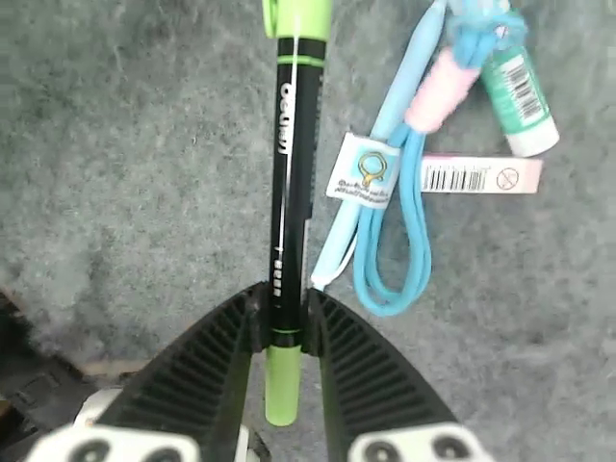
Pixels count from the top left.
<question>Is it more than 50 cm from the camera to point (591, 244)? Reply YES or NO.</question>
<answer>NO</answer>
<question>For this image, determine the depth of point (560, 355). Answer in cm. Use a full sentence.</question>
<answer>The camera is separated from point (560, 355) by 24.2 cm.</answer>
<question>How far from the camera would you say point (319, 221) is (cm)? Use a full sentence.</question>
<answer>The depth of point (319, 221) is 21.1 cm.</answer>
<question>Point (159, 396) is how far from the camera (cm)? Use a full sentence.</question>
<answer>The distance from the camera to point (159, 396) is 8.6 cm.</answer>
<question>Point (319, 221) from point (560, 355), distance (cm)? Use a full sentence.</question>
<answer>The distance from point (319, 221) to point (560, 355) is 15.6 cm.</answer>
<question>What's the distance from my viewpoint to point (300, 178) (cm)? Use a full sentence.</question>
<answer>The camera sees point (300, 178) at a depth of 11.4 cm.</answer>
